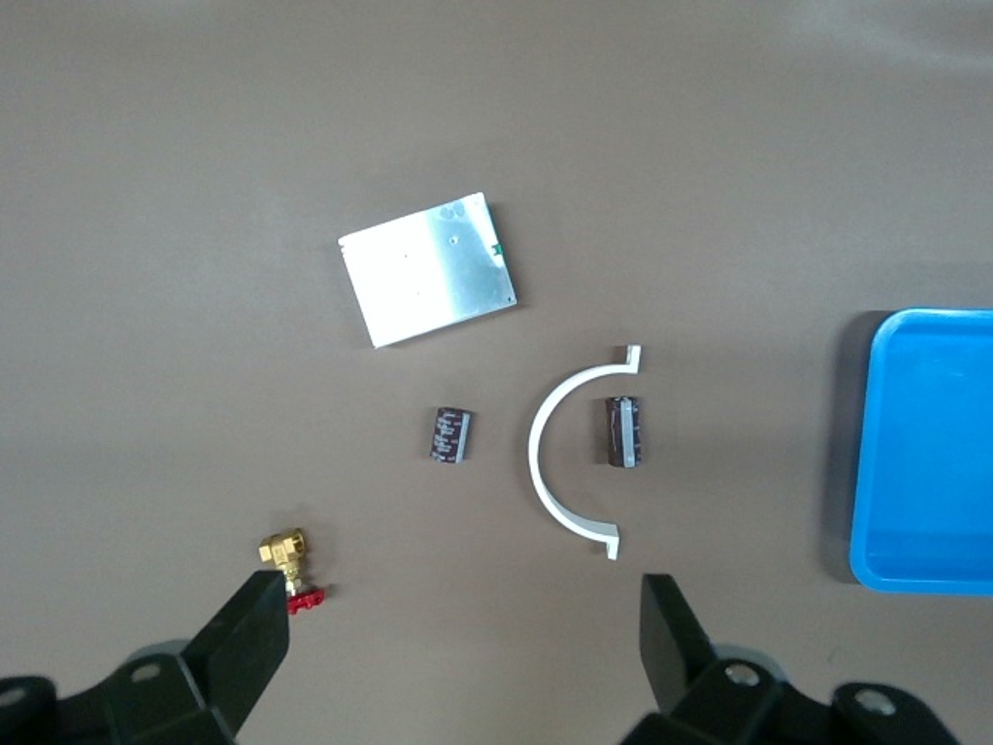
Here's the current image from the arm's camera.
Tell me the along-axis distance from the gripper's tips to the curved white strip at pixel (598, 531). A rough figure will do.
39 cm
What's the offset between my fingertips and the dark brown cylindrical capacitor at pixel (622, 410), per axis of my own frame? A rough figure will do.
12 cm right, then 0 cm up, then 37 cm forward
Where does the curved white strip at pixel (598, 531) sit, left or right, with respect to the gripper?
Right
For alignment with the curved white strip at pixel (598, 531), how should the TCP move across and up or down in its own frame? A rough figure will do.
10 cm right, then 11 cm down
